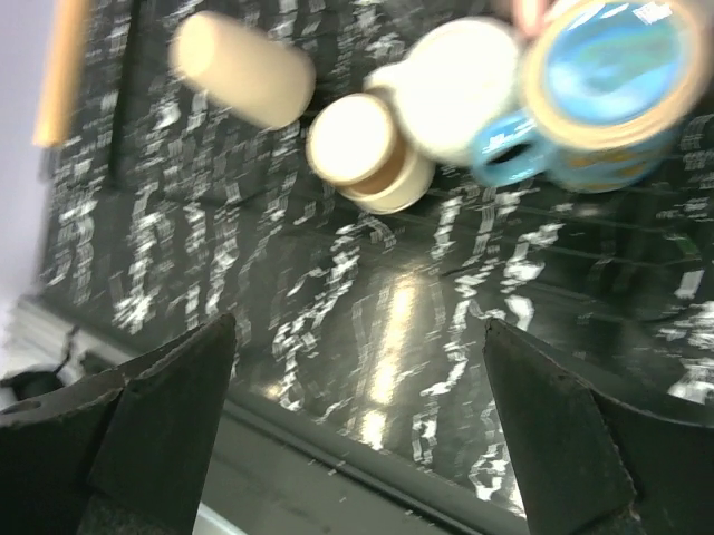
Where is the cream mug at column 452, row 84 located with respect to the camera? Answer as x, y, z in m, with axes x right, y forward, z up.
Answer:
(0.060, 0.285, 0.123)
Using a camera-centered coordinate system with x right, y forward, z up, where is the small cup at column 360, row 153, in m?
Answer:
(0.000, 0.314, 0.086)
